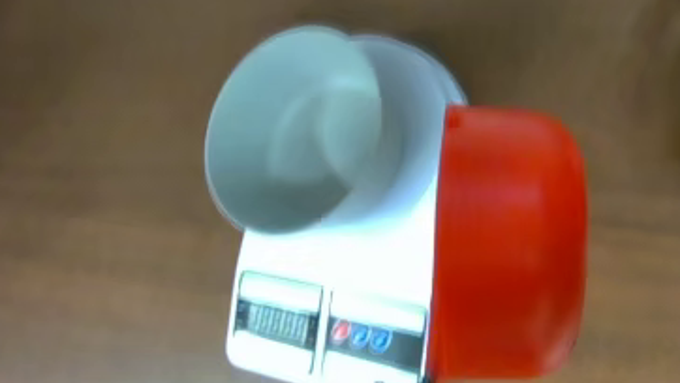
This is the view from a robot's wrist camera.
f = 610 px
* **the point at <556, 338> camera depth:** 94 mm.
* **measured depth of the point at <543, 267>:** 91 mm.
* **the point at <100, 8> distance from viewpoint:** 627 mm.
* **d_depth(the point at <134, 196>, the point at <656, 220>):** 232 mm.
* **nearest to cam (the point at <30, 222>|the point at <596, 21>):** The point at <596, 21>.
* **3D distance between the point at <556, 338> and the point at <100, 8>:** 626 mm.
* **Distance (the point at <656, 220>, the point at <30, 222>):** 540 mm.
